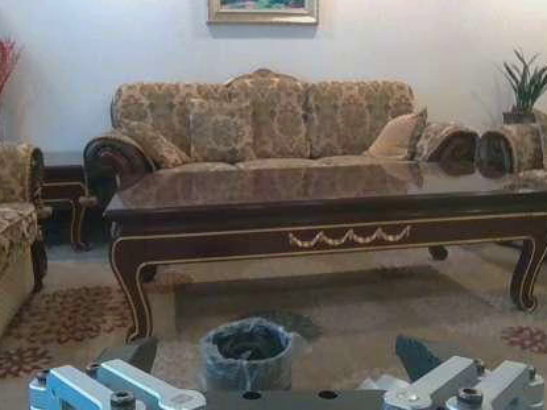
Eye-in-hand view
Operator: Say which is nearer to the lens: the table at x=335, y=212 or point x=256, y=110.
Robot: the table at x=335, y=212
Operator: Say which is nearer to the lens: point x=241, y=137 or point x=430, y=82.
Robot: point x=241, y=137
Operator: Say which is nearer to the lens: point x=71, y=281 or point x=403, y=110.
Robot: point x=71, y=281
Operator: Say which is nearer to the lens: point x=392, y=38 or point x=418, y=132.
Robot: point x=418, y=132
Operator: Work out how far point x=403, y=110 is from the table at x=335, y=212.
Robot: around 2.09 m
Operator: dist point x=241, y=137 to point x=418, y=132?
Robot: around 1.12 m
